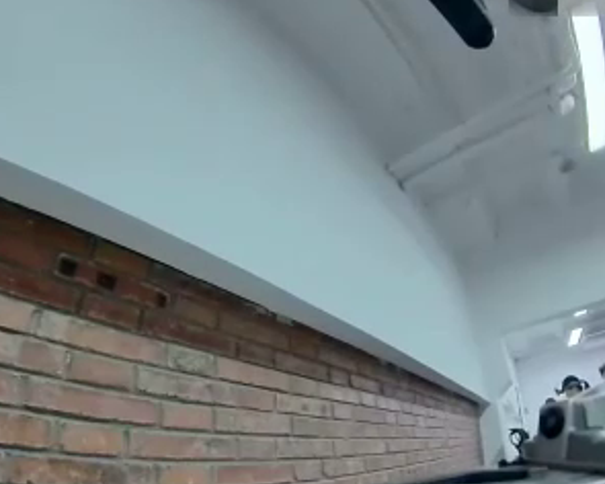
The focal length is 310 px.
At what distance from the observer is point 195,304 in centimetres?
66.9

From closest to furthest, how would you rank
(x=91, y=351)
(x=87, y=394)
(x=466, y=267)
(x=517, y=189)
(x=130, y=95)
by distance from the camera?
(x=87, y=394)
(x=91, y=351)
(x=130, y=95)
(x=517, y=189)
(x=466, y=267)

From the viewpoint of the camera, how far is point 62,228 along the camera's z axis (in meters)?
0.515

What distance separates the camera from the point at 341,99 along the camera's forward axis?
214.1cm

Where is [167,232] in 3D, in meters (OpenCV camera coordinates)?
(-0.237, -0.025, 0.533)

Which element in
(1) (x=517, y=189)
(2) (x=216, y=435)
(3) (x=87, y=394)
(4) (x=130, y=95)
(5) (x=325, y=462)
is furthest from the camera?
(1) (x=517, y=189)

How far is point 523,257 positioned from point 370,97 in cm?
236.2

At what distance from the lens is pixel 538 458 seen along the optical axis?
0.114 metres

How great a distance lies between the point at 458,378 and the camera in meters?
1.666

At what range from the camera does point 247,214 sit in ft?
2.425

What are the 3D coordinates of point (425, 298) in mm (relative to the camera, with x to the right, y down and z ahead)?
(698, 292, 1686)

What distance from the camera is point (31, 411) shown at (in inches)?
12.65

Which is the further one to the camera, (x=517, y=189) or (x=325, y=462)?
(x=517, y=189)

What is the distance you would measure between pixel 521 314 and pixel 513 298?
0.649ft

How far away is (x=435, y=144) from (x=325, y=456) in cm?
201.3

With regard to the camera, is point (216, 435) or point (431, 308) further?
point (431, 308)

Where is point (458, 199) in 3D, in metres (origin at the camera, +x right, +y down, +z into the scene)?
(1.479, -0.458, 2.936)

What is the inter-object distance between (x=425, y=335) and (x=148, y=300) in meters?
1.294

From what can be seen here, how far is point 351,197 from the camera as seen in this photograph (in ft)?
4.530

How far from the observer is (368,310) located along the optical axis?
1.022 meters

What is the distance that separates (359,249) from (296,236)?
1.330ft

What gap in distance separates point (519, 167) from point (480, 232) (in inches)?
32.87
